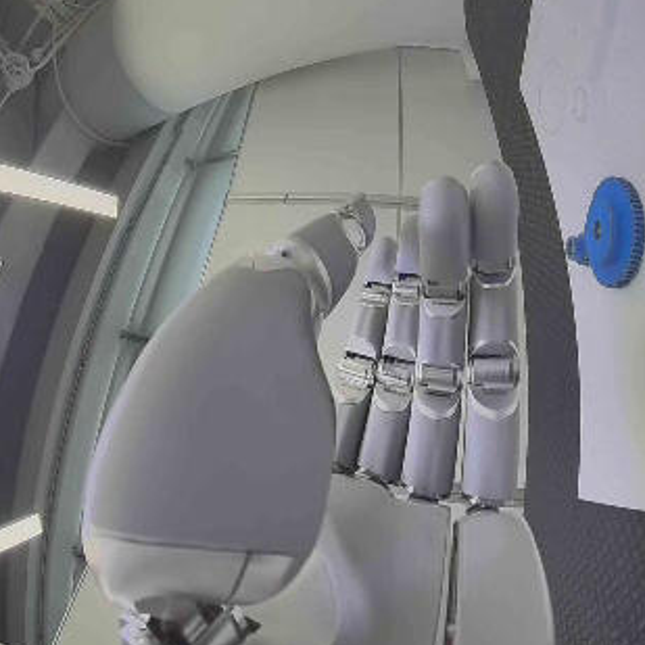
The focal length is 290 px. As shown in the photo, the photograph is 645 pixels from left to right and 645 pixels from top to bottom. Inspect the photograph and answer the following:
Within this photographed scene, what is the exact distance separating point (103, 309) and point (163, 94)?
3.515ft

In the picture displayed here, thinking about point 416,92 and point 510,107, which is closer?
point 510,107

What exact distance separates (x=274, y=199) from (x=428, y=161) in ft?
2.329

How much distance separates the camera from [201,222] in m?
1.667

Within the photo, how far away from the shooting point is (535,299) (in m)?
0.305

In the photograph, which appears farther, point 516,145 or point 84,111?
point 84,111

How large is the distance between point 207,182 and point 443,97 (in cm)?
155.6

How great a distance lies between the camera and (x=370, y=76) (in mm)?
1328

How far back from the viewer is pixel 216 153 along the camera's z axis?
1.918 m

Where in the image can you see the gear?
(614, 230)

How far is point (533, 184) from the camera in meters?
0.280

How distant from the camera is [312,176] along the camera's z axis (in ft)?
4.076

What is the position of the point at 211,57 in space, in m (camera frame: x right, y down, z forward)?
(-0.565, -1.118, 1.161)

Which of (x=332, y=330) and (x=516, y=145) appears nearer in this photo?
(x=516, y=145)

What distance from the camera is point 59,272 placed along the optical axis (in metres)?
1.115

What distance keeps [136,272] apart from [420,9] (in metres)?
1.901

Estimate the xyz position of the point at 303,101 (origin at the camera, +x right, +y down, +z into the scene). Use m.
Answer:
(-0.093, -1.004, 1.415)

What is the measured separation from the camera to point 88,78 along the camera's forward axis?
1.049m
